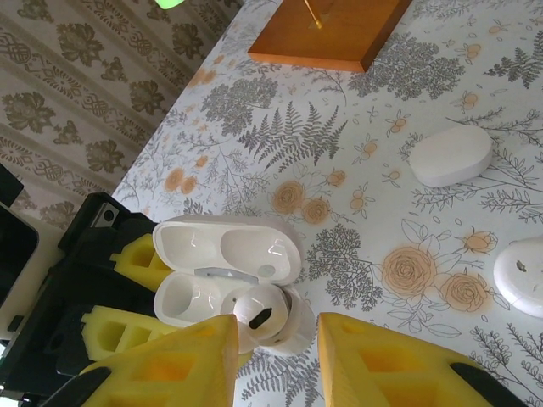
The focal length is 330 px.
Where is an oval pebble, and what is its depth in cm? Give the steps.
Position in the image: (450, 155)
Endpoints: (442, 132), (462, 181)
Size in the image = √((462 − 442)² + (181 − 132)²) = 53 px
Actual size ≈ 4.3 cm
Distance from the camera = focal length × actual size / size in the image = 330 × 4.3 / 53 = 26.8 cm
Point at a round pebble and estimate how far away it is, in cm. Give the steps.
Position in the image: (519, 275)
Endpoints: (517, 241), (517, 309)
Size in the image = 309 − 241 = 68 px
Actual size ≈ 4.3 cm
Distance from the camera = focal length × actual size / size in the image = 330 × 4.3 / 68 = 20.9 cm
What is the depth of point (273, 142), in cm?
41.1
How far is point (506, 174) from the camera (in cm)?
25.1
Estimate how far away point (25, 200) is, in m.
0.574
